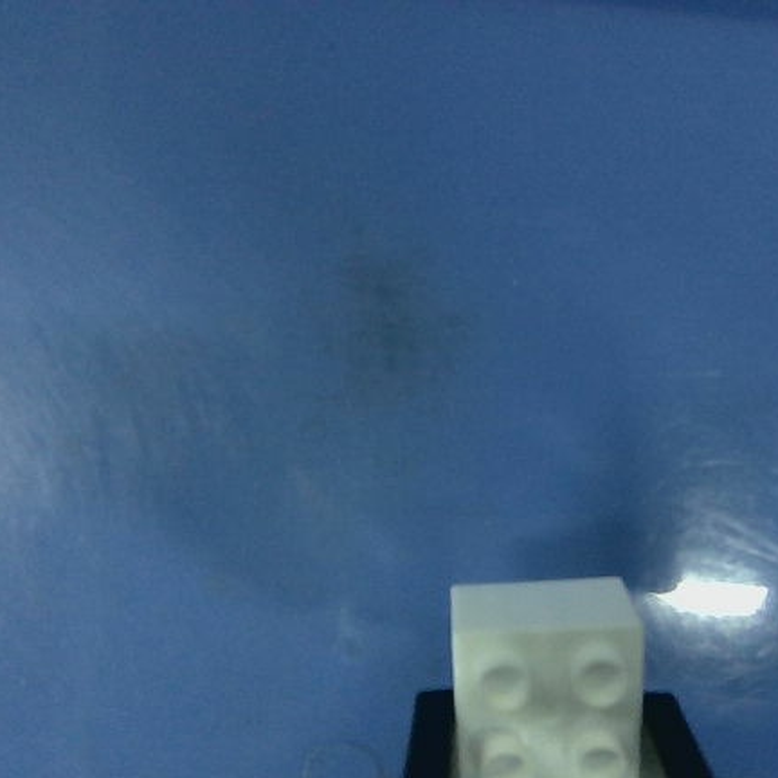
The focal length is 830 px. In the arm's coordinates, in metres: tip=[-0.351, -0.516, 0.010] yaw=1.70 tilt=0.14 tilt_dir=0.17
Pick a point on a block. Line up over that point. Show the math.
Block: pixel (546, 652)
Going straight down, the gripper lands at: (553, 734)
Gap right in the image: about -0.002 m
Gap up in the image: about 0.023 m
Image right, in the arm's axes = (cos(yaw), sin(yaw)) = (cos(1.70), sin(1.70)) = (-0.129, 0.992)
Image up, in the arm's axes = (-sin(yaw), cos(yaw)) = (-0.992, -0.129)
Move = gap right * image right + gap up * image up = -0.002 * (-0.129, 0.992) + 0.023 * (-0.992, -0.129) = (-0.023, -0.005) m
Target = tip + move = (-0.351, -0.516) + (-0.023, -0.005) = (-0.374, -0.521) m
Distance to move = sqrt((-0.023)^2 + (-0.005)^2) = 0.024 m
Lined up already (within 0.02 m)? 0.024 >= 0.02, so no
